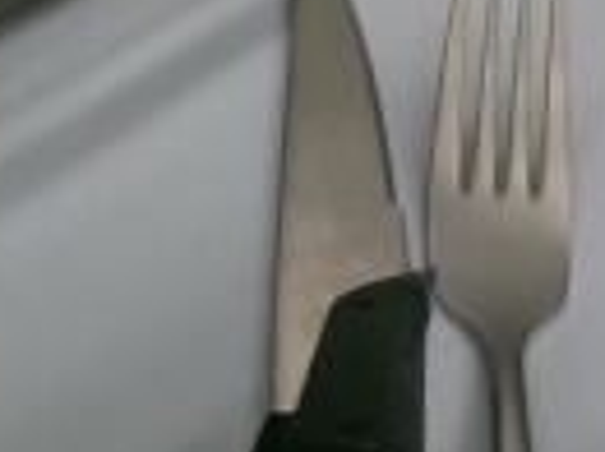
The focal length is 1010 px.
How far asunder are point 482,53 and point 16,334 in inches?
3.79

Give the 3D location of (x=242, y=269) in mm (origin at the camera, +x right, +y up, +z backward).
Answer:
(-9, -7, -161)

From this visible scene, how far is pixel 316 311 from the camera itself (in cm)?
15.4

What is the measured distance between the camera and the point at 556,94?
18.2cm

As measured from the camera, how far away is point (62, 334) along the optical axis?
155mm

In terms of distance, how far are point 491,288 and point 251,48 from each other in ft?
0.216

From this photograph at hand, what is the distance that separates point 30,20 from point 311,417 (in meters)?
0.134

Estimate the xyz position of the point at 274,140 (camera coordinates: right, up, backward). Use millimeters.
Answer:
(-4, 14, -177)

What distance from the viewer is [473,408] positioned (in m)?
0.146

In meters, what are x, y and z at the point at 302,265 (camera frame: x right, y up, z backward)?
(0.001, -0.006, -0.159)

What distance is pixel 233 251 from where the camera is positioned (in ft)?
0.536

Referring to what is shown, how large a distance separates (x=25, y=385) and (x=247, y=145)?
2.13 inches

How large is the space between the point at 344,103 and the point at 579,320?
0.187 ft

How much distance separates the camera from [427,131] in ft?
0.586

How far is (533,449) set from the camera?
0.142 metres

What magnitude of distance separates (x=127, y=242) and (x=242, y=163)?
0.024m

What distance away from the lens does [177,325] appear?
15.6cm

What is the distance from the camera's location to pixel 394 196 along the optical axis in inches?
6.63
